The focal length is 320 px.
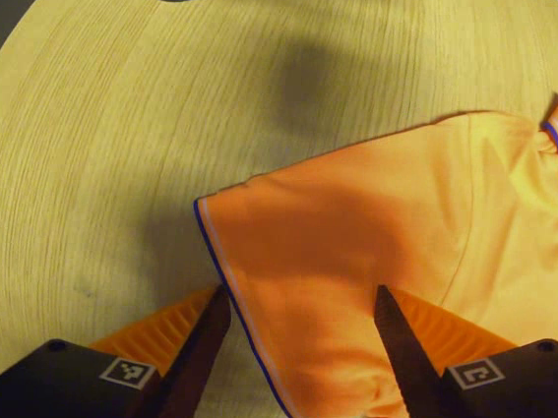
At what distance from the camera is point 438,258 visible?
15.6 cm

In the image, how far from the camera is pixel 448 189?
155 mm

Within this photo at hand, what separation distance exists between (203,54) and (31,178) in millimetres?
144

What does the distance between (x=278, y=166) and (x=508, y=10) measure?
0.798ft

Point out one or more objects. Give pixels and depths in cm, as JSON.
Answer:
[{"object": "shirt", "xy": [380, 245], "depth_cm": 15.6}, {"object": "table", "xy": [114, 127], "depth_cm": 15.8}]

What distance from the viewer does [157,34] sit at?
157 millimetres

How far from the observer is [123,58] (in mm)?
157

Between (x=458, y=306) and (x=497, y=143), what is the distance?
4.51 inches

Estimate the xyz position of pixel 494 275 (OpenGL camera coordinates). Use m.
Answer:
(0.128, -0.052, -0.156)

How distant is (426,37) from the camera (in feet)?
0.52

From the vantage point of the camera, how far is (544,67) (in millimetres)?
157

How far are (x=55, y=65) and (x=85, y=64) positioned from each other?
0.095 ft

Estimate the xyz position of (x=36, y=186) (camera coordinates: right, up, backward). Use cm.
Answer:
(-15.5, 0.9, -15.8)

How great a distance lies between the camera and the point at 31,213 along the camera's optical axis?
15.8 centimetres

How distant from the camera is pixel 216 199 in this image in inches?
6.14
